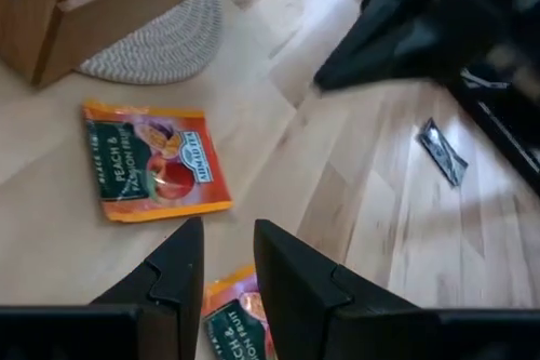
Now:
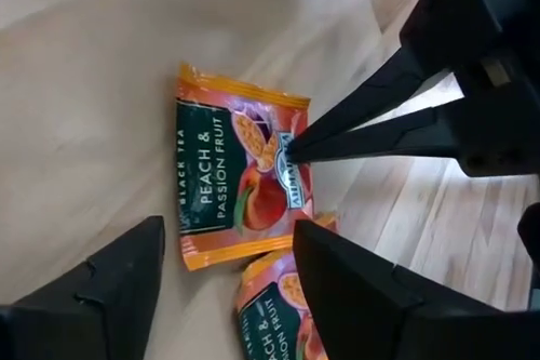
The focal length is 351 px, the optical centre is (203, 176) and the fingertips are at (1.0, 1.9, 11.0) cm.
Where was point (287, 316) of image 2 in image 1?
[252, 327]
